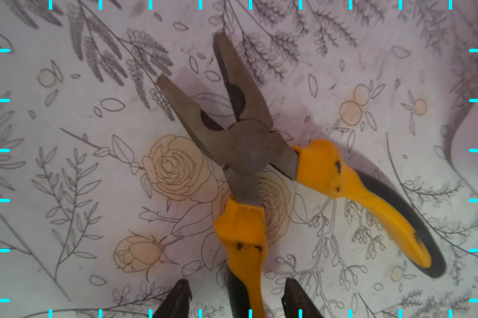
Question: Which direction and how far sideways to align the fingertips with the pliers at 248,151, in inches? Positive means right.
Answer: 0.2

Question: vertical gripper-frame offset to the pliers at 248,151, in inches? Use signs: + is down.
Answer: -2.3

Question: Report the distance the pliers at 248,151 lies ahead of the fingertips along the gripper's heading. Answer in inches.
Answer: 0.5

